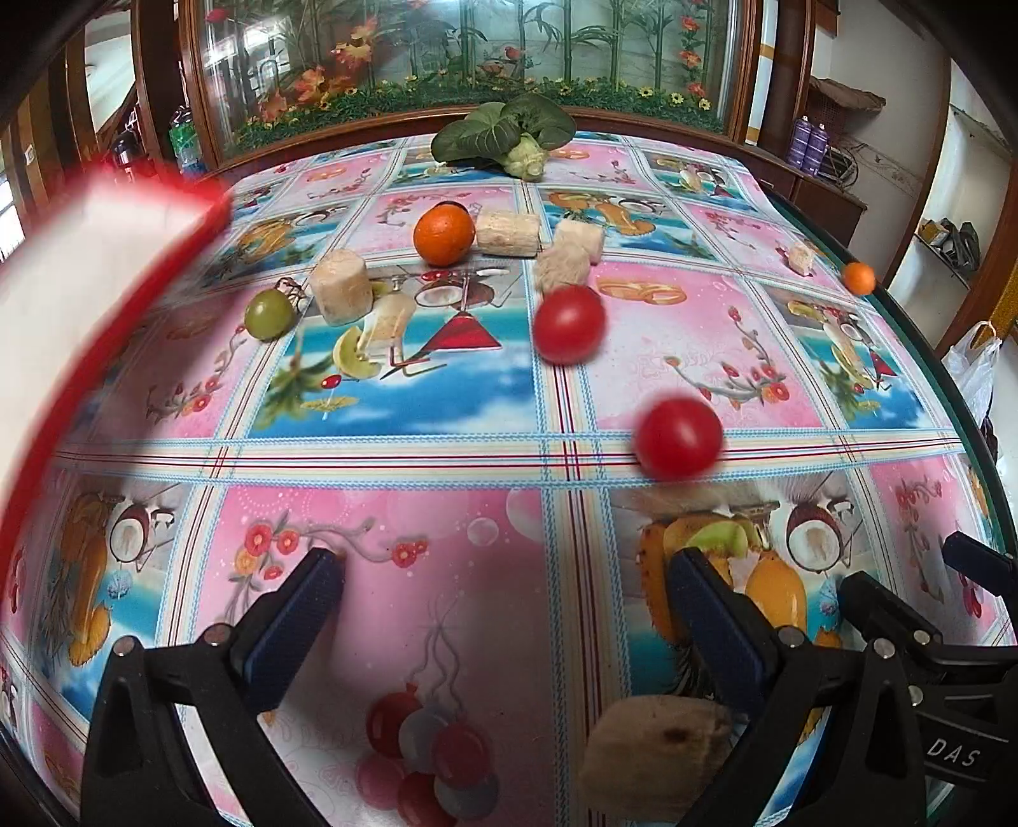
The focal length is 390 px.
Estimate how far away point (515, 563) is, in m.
0.111
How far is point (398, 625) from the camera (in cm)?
10.0
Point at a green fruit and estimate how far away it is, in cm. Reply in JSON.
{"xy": [270, 314], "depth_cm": 16.4}
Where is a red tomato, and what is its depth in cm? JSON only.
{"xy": [571, 320], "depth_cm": 14.0}
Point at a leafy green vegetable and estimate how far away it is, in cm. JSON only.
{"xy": [517, 133], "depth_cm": 27.7}
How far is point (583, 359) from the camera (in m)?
0.161
